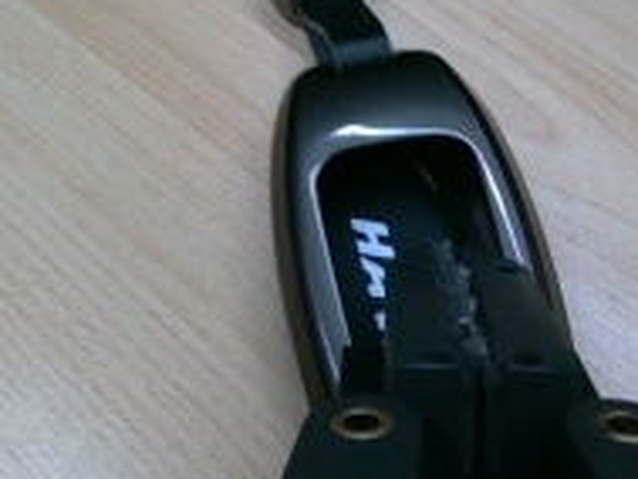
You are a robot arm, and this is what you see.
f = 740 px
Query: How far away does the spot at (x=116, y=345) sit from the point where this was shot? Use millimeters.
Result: 124 millimetres or so.
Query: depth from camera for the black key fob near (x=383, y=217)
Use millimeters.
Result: It's 117 millimetres away.
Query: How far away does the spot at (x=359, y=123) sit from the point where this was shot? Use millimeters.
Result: 119 millimetres or so.
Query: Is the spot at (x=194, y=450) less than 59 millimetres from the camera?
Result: No
